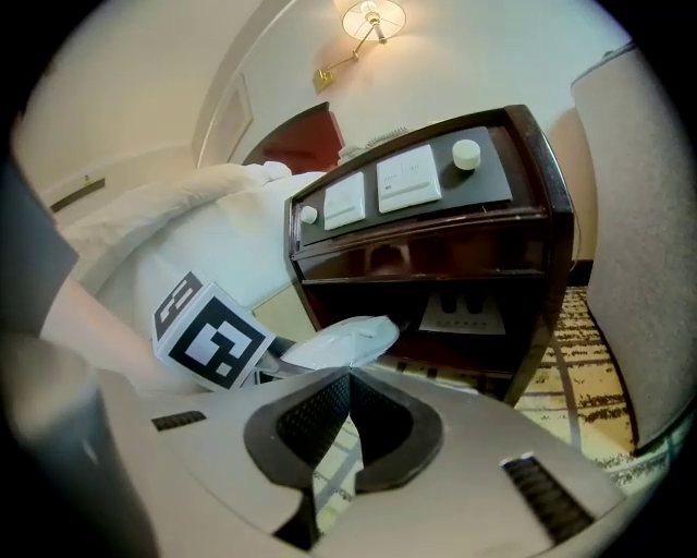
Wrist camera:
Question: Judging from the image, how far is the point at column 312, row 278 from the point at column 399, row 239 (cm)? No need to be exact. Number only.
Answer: 23

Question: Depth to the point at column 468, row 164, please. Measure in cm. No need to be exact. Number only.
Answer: 14

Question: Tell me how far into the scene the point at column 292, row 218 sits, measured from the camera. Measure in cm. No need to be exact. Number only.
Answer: 38

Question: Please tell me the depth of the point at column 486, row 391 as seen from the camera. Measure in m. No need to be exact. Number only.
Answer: 0.27

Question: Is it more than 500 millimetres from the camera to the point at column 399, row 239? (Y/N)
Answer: N

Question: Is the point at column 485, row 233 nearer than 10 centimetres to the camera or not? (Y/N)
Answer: N

